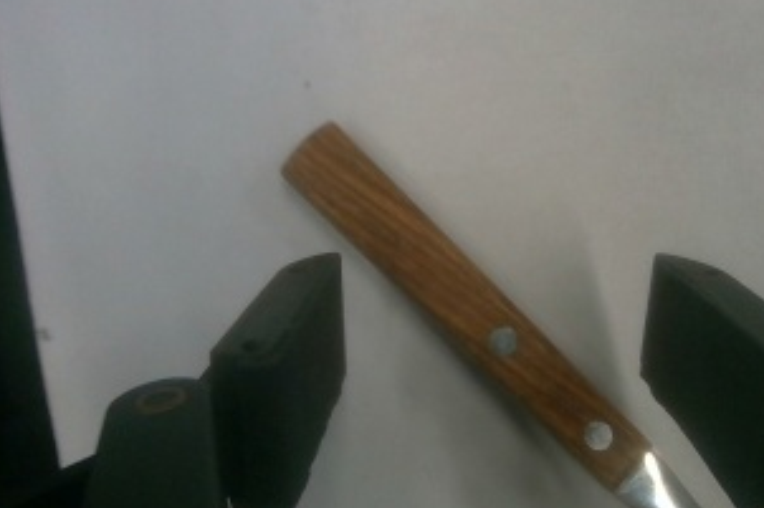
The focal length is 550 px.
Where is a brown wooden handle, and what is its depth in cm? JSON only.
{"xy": [332, 170], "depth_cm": 12.6}
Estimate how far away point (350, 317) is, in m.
0.127
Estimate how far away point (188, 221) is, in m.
0.129
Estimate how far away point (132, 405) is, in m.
0.064
